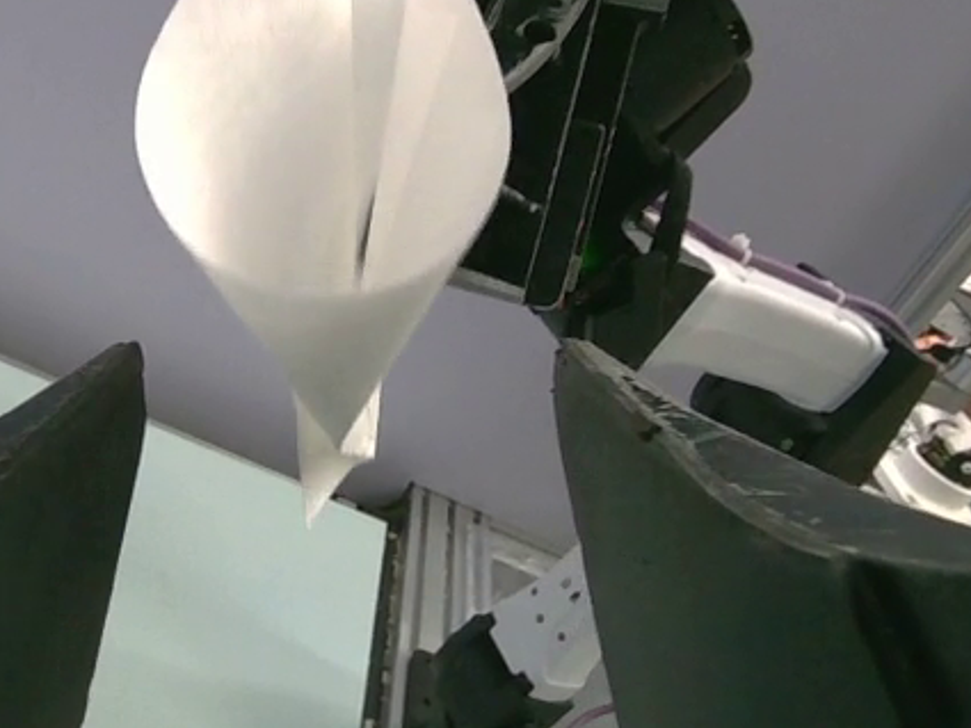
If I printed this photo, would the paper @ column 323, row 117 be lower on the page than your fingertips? No.
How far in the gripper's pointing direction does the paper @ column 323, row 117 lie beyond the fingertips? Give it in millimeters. About 11 millimeters, forward only.
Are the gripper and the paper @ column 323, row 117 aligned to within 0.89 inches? no
